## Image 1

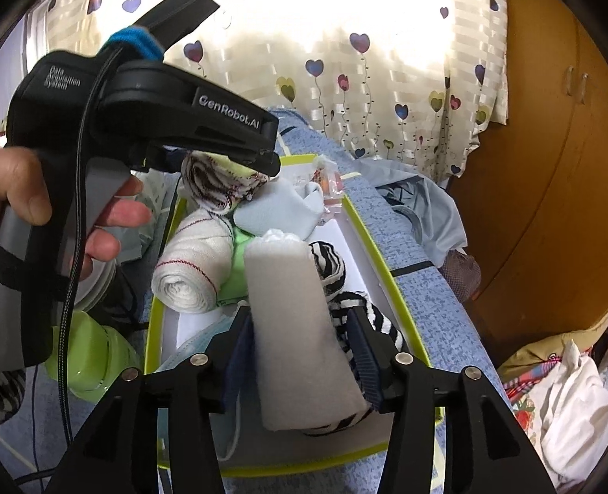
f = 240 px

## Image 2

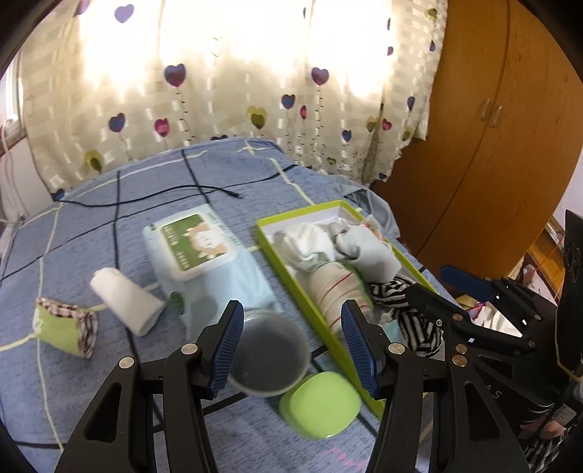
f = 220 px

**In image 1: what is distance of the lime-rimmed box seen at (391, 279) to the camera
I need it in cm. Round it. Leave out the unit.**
14

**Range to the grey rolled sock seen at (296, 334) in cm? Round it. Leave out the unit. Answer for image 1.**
10

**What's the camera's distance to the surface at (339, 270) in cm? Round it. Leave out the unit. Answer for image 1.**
15

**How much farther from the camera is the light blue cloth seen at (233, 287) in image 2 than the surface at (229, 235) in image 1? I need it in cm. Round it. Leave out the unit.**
3

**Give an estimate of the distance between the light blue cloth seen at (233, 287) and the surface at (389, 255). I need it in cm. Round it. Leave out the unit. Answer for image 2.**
18

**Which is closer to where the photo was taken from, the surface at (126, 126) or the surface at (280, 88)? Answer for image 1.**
surface at (126, 126)

